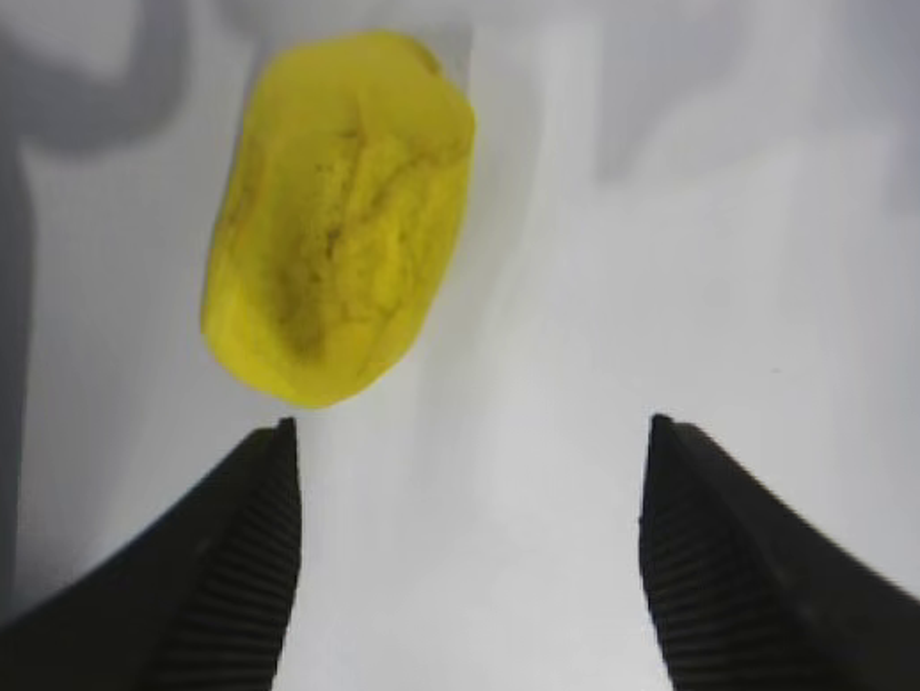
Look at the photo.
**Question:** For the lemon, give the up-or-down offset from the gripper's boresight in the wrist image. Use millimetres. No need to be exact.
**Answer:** 26 millimetres up.

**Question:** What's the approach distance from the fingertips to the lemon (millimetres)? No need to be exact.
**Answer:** 28 millimetres.

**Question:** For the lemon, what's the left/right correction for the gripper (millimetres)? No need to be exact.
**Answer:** 19 millimetres to the left.

